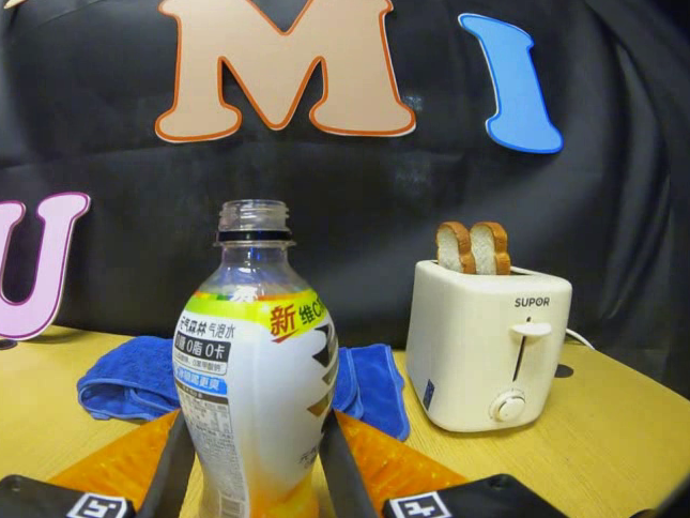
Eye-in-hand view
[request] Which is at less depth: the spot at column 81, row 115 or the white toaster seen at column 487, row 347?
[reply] the white toaster seen at column 487, row 347
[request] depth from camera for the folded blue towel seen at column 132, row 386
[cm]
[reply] ~25.7 centimeters
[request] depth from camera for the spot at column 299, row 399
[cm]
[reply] ~9.5 centimeters
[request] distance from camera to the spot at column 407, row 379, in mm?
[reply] ~422 millimeters
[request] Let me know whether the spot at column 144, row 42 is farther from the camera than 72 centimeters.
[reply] no
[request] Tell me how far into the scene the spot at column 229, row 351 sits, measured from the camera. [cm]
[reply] ~8.8 centimeters
